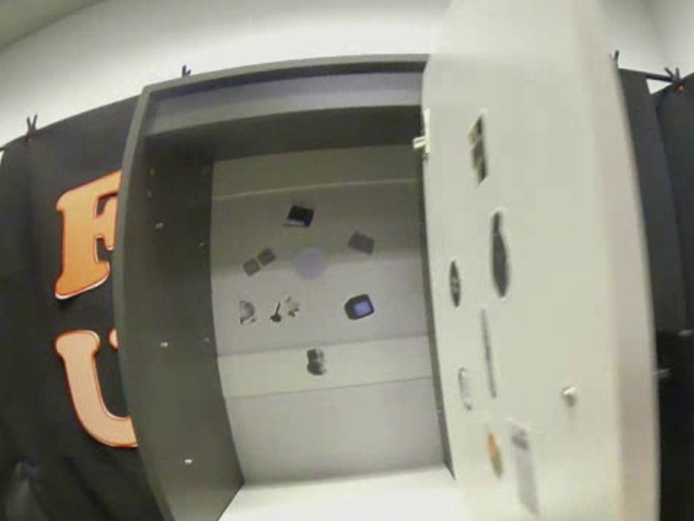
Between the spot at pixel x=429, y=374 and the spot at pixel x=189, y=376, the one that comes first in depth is the spot at pixel x=189, y=376.
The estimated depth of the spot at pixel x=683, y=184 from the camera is 868 millimetres.
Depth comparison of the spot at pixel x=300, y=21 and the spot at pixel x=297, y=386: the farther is the spot at pixel x=300, y=21.
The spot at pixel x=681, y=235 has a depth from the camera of 867 millimetres.
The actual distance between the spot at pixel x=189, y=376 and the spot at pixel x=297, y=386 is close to 176 millimetres.
